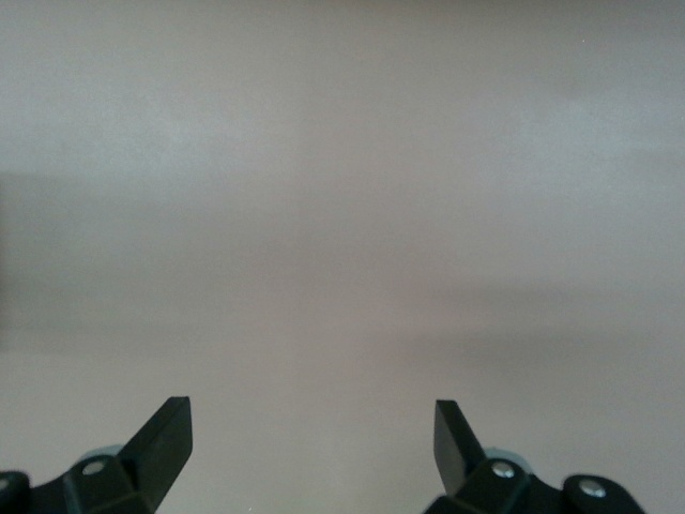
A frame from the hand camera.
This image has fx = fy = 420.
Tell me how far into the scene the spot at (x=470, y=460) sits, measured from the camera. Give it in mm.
The depth is 113 mm.
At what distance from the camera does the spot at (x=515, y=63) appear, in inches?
Looks like 21.0 in.
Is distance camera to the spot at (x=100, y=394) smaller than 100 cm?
yes
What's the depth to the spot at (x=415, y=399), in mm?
608 mm, roughly.
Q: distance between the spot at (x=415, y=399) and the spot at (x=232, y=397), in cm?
Around 26.8 cm, point to point.
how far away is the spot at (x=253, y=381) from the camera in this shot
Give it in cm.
The depth is 60.1 cm.
